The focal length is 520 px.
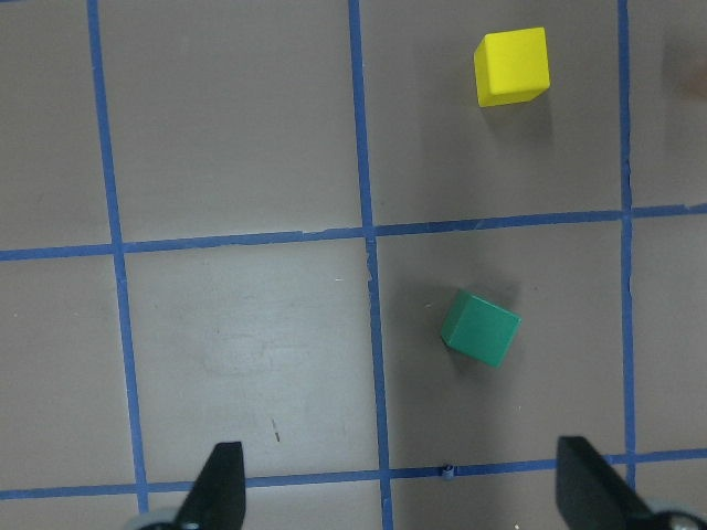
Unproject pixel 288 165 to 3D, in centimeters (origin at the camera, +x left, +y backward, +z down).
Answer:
(6.7, -46.8, -8.9)

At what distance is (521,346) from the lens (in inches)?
19.36

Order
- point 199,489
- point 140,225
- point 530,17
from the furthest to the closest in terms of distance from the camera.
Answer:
point 140,225 → point 530,17 → point 199,489

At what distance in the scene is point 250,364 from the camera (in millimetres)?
495

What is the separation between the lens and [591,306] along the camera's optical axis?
486 mm

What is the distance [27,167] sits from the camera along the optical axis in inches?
18.46

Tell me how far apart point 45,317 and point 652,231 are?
574 mm

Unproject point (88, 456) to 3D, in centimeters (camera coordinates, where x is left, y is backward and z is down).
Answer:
(27.0, -50.8, 19.0)

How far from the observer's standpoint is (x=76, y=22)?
44.9 cm

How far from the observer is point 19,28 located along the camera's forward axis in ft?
1.477

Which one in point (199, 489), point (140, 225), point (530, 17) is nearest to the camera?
point (199, 489)

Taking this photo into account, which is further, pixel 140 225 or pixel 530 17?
pixel 140 225

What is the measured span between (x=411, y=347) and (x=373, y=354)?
37mm

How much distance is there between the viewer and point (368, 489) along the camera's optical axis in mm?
510

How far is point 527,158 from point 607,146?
7.2 cm

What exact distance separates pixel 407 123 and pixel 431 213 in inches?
3.31

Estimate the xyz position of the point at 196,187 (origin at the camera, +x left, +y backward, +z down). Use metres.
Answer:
(0.152, -0.471, -0.070)

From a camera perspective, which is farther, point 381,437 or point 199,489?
point 381,437

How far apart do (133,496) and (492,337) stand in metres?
0.385

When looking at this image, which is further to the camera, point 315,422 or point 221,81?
point 315,422

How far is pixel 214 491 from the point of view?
0.387 ft

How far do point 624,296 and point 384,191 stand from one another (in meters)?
0.246

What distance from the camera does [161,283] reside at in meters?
0.485
